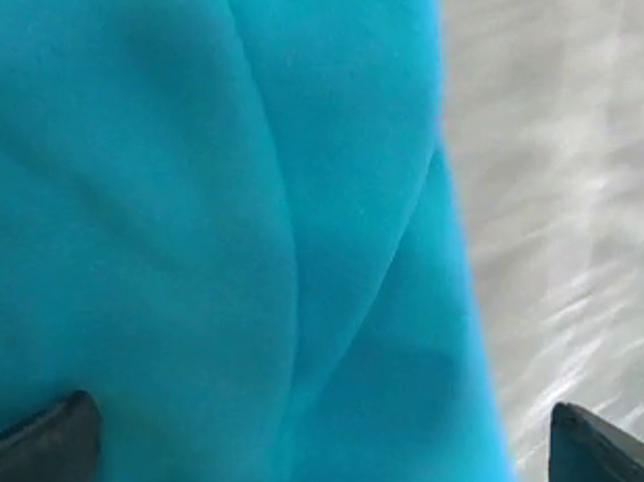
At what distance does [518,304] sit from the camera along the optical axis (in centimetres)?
22.4

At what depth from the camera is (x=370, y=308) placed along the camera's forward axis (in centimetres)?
17.9

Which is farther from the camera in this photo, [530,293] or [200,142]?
[530,293]

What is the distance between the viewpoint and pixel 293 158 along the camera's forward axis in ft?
0.527

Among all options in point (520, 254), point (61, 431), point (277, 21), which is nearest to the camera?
point (61, 431)

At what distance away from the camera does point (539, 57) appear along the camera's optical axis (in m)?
0.208

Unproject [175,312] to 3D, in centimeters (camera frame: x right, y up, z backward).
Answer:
(-2.7, -1.3, -15.0)

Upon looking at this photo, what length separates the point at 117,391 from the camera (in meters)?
0.147

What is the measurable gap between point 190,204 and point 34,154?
0.028 m

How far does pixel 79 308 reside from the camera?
14.1 cm

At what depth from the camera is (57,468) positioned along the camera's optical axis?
0.130 meters

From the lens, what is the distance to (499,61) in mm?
200

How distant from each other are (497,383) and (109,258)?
125 millimetres

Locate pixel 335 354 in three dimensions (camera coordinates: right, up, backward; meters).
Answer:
(0.003, -0.025, -0.176)

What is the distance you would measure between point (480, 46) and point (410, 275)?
0.188ft

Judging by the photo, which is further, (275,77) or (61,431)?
(275,77)

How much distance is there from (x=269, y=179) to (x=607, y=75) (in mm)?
118

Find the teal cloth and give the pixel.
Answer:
(102,233)
